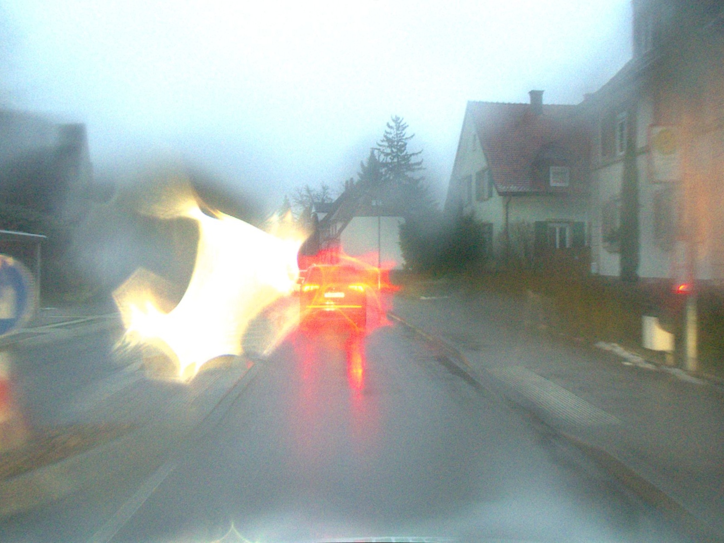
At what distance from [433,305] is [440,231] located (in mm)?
3298

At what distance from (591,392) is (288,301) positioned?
1070 centimetres

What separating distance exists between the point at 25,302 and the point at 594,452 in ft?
15.2

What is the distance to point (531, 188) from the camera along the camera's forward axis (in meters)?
36.6

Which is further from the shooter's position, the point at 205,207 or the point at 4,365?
the point at 205,207

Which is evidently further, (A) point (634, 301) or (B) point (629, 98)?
(B) point (629, 98)

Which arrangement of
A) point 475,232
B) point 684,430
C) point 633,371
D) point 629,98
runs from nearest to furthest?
point 684,430, point 633,371, point 629,98, point 475,232

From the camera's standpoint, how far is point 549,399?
8587 millimetres

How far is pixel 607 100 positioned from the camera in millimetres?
23358

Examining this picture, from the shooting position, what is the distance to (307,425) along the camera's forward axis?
7.37m

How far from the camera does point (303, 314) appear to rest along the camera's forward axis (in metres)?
18.6

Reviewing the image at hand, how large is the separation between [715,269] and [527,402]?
11405mm

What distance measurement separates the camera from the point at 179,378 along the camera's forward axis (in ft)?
33.2

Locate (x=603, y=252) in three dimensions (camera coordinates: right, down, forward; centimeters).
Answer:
(821, -61, 2472)

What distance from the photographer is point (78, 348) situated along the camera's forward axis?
5.52 m

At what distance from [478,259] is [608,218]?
34.7ft

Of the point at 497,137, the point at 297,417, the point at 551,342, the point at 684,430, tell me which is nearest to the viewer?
the point at 684,430

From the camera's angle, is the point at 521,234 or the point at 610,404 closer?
the point at 610,404

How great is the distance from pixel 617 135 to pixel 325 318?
39.2ft

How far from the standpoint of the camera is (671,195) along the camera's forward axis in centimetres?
2003

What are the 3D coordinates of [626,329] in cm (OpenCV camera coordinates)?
(450, 94, 1239)

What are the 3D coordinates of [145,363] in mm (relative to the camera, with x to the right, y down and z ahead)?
(-3382, 1361, 11443)

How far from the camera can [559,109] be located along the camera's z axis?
1631 inches
